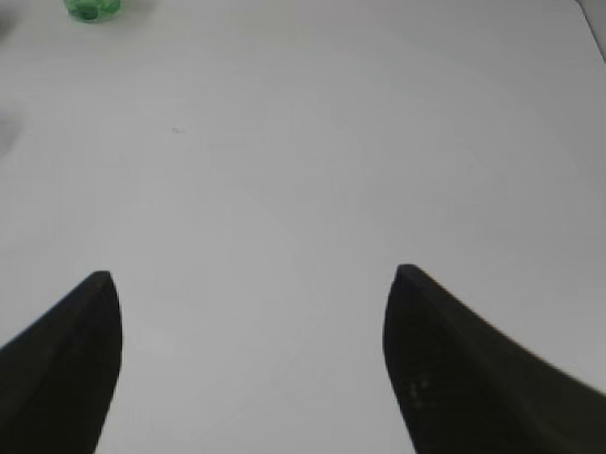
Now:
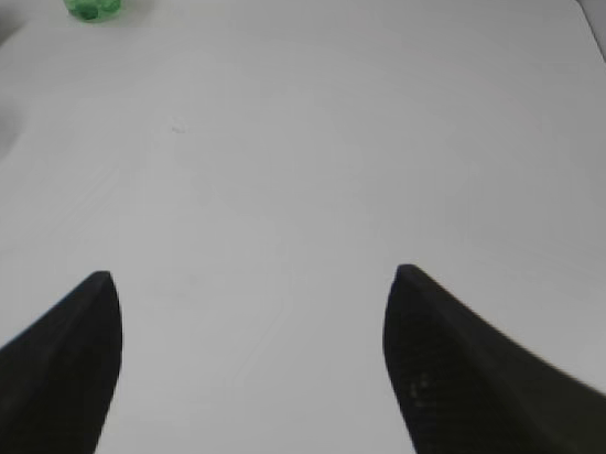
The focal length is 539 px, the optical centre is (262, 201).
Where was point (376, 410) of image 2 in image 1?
[376, 410]
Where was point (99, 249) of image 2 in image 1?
[100, 250]
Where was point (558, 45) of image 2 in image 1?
[556, 46]
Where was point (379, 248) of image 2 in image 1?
[379, 249]
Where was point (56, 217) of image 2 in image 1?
[57, 218]
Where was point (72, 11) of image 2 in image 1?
[71, 11]
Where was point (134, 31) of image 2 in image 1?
[134, 31]
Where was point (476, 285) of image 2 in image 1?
[476, 286]
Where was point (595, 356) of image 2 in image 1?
[594, 356]
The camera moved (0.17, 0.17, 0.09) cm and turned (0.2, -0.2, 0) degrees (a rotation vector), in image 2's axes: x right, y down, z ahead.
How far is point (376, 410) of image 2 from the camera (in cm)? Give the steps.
Match in image 1: (376, 410)
Lens distortion: small
Corrected for the turn = (376, 410) rotated by (-0.2, 0.2, 0) degrees = (378, 412)
Shift in x = 378 - 376 = 2 px, too small to triangulate
Depth ≈ 31.8 cm
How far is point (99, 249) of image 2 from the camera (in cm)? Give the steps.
Match in image 1: (100, 250)
Lens distortion: small
Corrected for the turn = (100, 250) rotated by (-0.2, 0.2, 0) degrees = (102, 252)
Shift in x = 102 - 99 = 3 px, too small to triangulate
Depth ≈ 38.4 cm
